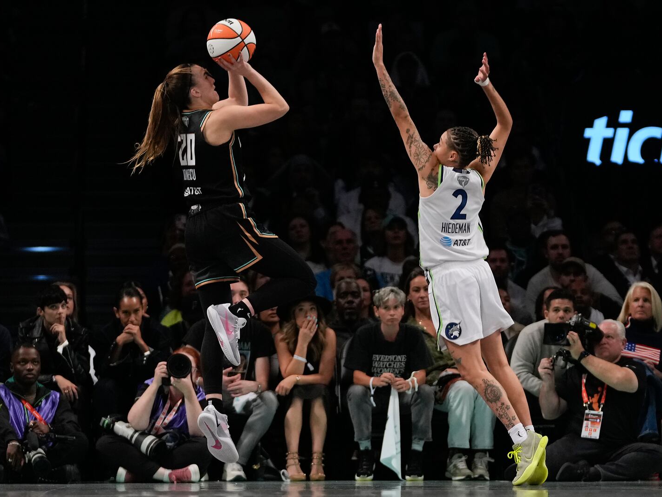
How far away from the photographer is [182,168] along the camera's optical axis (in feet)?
41.3

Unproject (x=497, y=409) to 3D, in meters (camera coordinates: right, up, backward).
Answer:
(1.08, -1.04, -12.83)

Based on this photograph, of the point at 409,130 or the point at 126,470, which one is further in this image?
the point at 126,470

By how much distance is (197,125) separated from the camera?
12348mm

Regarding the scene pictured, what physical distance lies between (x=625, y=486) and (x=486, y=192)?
1035 cm

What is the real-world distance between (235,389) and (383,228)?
15.4 ft

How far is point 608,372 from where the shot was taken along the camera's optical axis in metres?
15.5

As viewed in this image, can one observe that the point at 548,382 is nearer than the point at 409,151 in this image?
No

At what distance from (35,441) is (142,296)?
2352 mm

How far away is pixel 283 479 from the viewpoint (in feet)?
55.4

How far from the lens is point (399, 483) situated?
1496 centimetres

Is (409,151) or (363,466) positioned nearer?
(409,151)

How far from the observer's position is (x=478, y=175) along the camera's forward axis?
13.3 m

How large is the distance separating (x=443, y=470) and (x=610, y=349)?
2597 millimetres

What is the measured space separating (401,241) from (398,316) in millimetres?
3441

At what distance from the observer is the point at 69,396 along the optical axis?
57.0ft

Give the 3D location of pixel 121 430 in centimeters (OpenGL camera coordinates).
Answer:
(-176, -153, -1664)

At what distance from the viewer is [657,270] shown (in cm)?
2116

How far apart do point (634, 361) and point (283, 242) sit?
4729 mm

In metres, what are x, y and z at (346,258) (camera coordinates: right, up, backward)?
(0.16, -0.10, -20.64)

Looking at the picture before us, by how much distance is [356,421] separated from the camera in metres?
17.1
